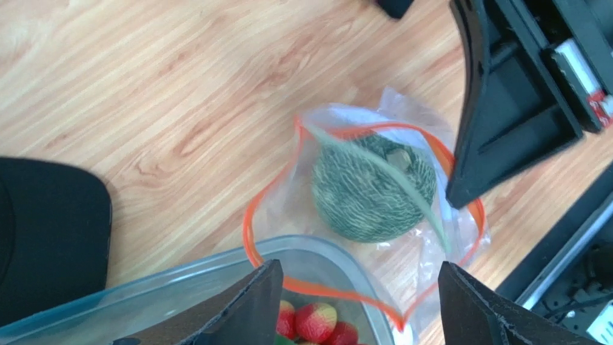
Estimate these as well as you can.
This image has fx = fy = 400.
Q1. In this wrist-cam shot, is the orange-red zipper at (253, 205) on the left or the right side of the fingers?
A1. left

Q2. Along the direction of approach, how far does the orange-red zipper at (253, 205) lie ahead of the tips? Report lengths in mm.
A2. 208

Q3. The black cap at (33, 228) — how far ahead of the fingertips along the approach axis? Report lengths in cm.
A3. 13.8

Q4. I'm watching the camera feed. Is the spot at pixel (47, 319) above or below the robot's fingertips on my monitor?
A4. below

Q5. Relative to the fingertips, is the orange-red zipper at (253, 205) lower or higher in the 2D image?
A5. higher

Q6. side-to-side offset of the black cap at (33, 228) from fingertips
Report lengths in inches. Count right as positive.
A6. -11.7

